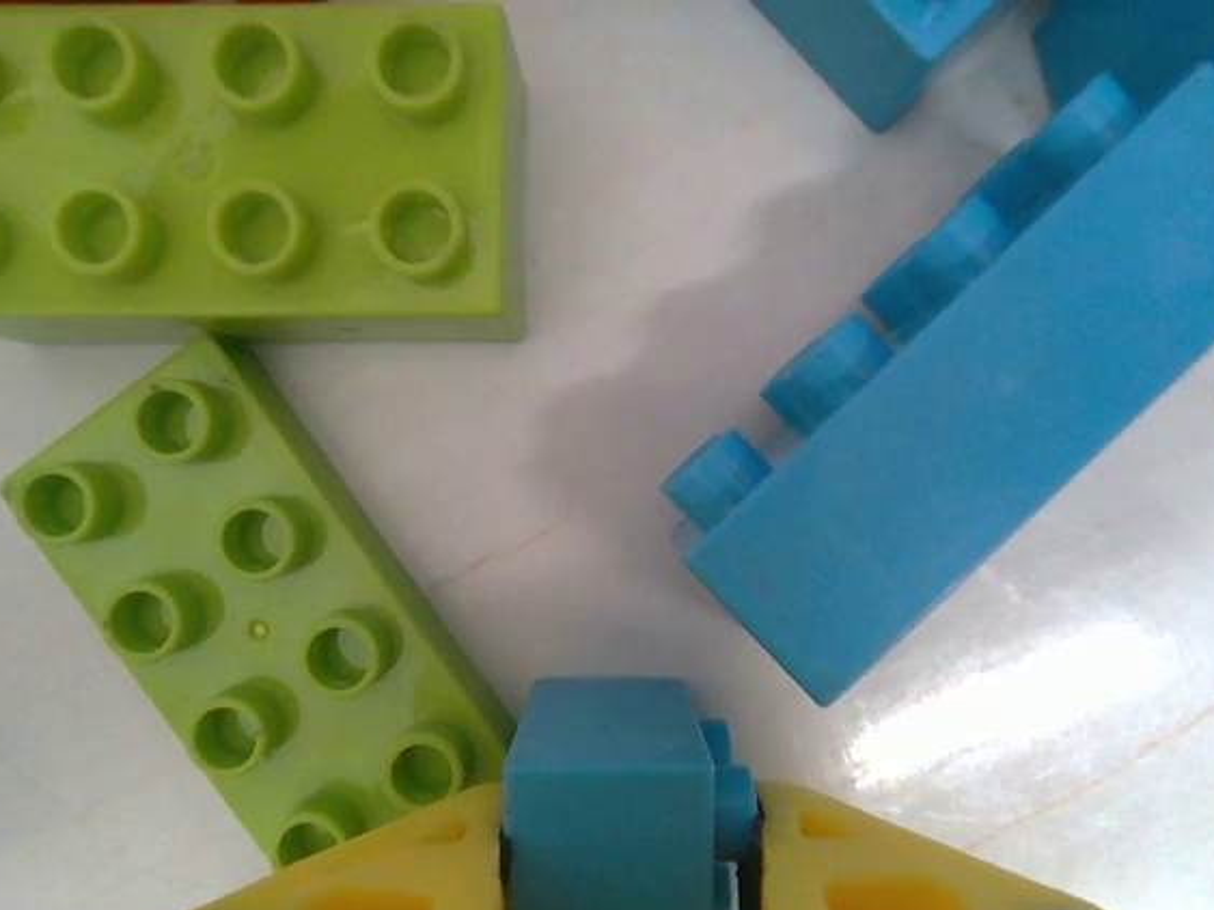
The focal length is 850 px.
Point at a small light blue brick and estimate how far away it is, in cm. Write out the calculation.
Position in the image: (604, 788)
Opposite edges: (507, 857), (714, 857)
Size in pixels = 714 − 507 = 207 px
Actual size ≈ 1.8 cm
Depth = focal length × actual size ÷ size in pixels = 850 × 1.8 ÷ 207 = 7.4 cm
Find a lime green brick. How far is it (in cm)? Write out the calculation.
Position in the image: (257, 594)
Opposite edges: (153, 700), (378, 535)
Size in pixels = √((378 − 153)² + (700 − 535)²) = 279 px
Actual size ≈ 3.2 cm
Depth = focal length × actual size ÷ size in pixels = 850 × 3.2 ÷ 279 = 9.7 cm
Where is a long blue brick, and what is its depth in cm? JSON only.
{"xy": [1010, 412], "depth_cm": 7.4}
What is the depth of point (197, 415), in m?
0.098
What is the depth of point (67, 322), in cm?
9.1
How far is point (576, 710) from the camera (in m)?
0.093
